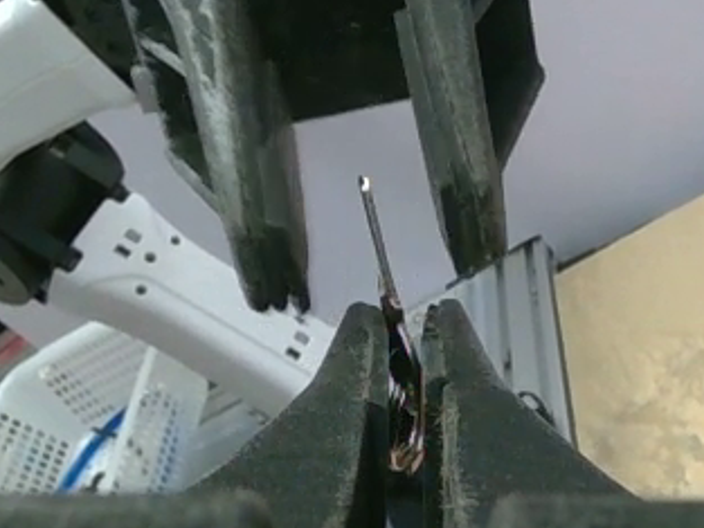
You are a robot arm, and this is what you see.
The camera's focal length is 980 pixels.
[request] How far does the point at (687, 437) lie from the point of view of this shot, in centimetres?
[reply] 59.3 centimetres
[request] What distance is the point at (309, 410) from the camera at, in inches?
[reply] 4.0 inches
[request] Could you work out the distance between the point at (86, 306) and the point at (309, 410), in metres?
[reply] 0.445 metres
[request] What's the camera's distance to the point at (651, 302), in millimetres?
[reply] 694 millimetres
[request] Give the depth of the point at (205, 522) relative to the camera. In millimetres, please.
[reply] 35 millimetres
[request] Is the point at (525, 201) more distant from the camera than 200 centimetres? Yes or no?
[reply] No
